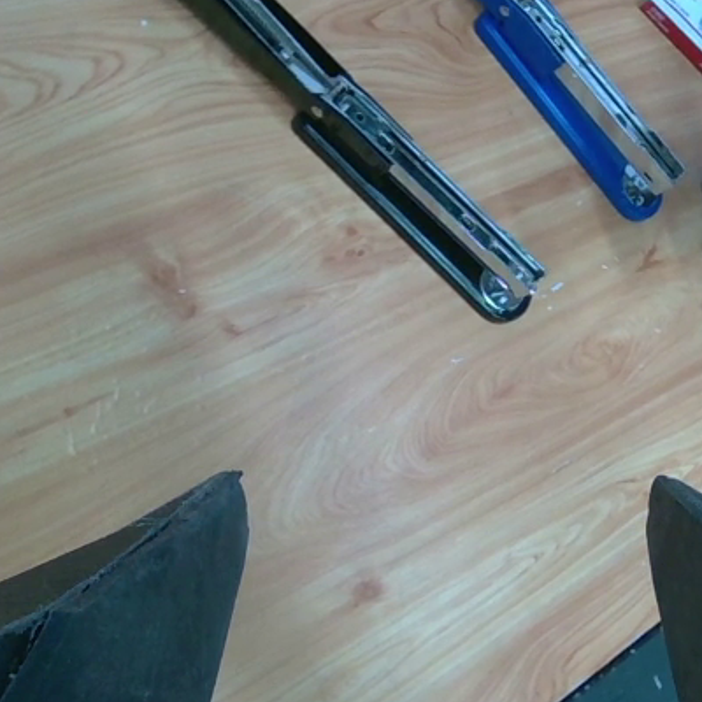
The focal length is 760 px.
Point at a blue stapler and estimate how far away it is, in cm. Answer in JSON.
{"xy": [622, 153], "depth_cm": 43.7}
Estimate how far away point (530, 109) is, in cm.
43.1
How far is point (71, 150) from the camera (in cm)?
31.7
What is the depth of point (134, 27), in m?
0.331
